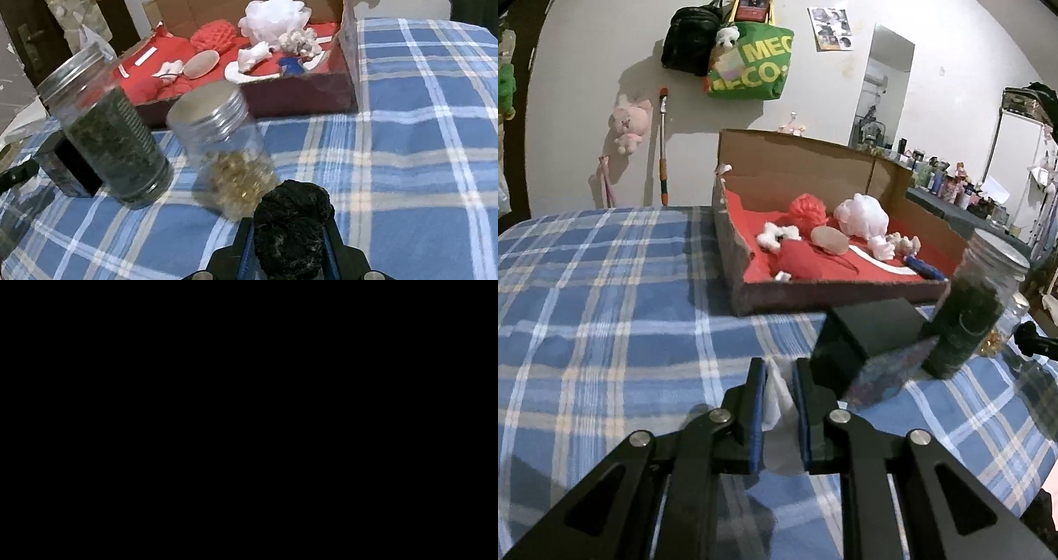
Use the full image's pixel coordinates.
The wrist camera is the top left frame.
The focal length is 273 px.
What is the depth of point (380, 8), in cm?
109.2
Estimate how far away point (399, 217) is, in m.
0.135
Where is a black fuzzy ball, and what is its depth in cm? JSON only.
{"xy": [291, 231], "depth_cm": 10.1}
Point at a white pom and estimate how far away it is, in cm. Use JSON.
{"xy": [273, 14], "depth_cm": 32.5}
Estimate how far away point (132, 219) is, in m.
0.190
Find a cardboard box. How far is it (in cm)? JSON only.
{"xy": [302, 91], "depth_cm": 20.5}
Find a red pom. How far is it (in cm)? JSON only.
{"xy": [214, 36], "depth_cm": 36.9}
